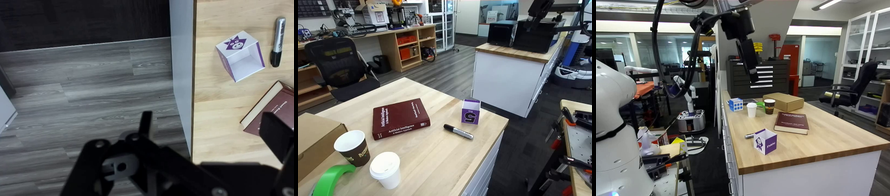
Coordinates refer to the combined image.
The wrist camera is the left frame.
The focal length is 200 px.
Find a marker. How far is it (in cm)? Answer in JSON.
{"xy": [278, 41], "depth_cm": 53.5}
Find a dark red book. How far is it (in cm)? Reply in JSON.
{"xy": [288, 106], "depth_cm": 65.4}
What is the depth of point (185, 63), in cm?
71.9
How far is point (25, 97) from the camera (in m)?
1.559
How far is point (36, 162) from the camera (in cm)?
201.6
